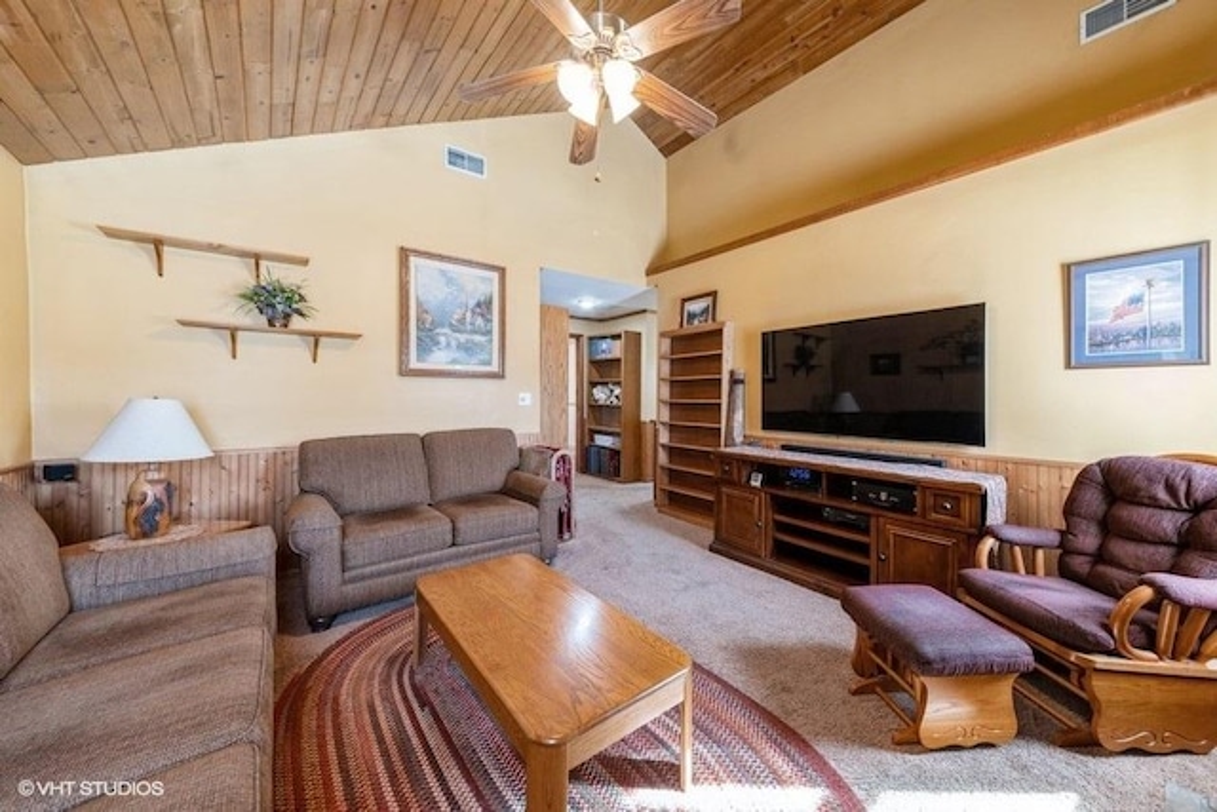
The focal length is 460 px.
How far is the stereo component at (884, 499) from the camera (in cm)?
258.1
